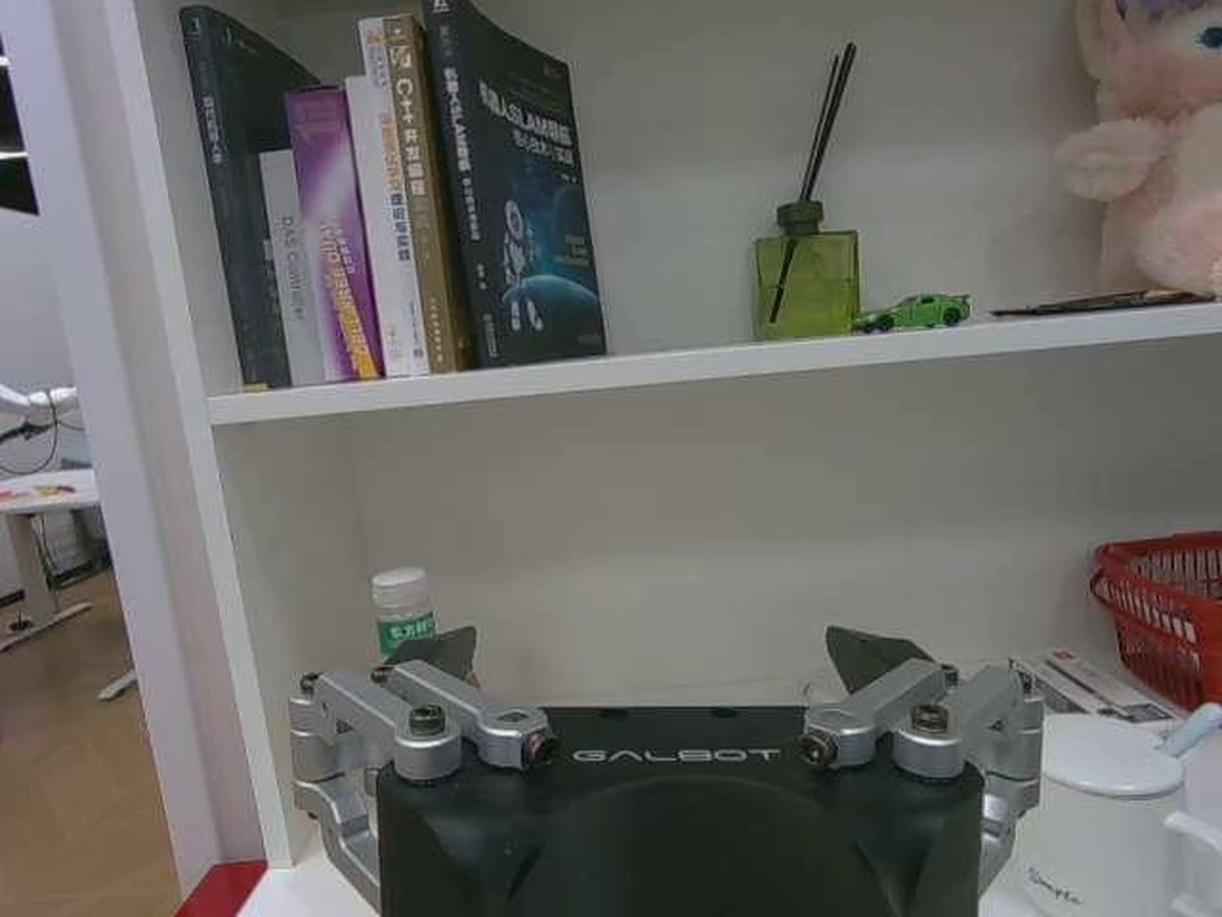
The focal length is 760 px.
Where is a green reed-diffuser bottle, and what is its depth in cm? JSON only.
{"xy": [808, 268], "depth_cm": 66.2}
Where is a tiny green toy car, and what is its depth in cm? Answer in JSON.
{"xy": [936, 306], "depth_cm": 42.2}
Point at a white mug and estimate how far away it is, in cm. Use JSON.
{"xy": [1110, 835], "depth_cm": 40.5}
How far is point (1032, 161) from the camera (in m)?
0.68
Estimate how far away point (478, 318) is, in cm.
52.3
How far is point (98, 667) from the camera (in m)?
3.02
